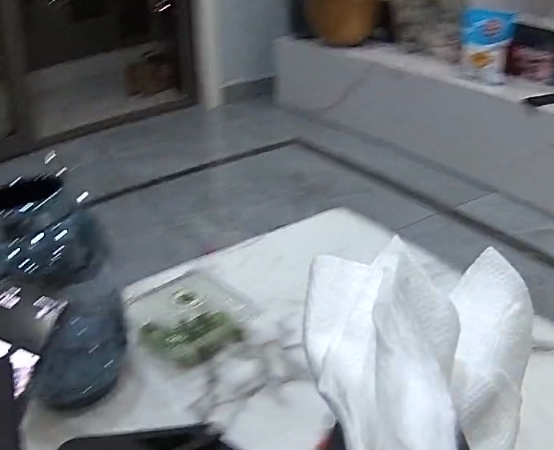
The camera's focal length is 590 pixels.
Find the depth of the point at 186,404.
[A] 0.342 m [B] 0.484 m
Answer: B
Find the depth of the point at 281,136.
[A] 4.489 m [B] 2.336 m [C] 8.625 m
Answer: B
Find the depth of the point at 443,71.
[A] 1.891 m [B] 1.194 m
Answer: A
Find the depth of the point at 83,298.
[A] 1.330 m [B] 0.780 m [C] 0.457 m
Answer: C
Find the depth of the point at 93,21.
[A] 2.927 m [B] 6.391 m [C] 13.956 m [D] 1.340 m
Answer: A
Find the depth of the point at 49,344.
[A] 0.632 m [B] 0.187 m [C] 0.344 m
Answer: C
